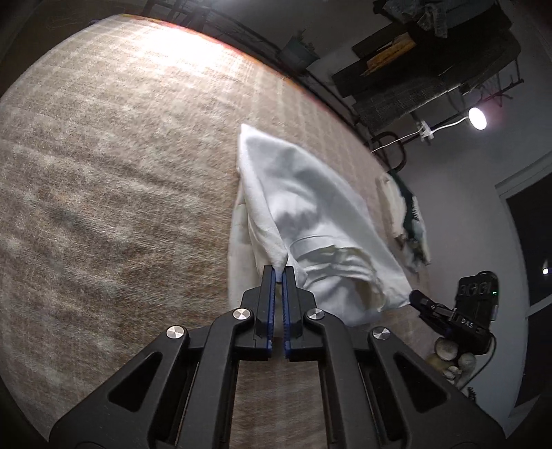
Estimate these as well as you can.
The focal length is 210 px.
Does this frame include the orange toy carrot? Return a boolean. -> False
Find a small white garment and give the pixel. It may not be in the frame, in which case answer "None". -> [311, 214]
camera to pixel [358, 224] distance pls
[millimeters] -> 258
Report the depth value at pixel [309, 163]. [millimeters] -> 255
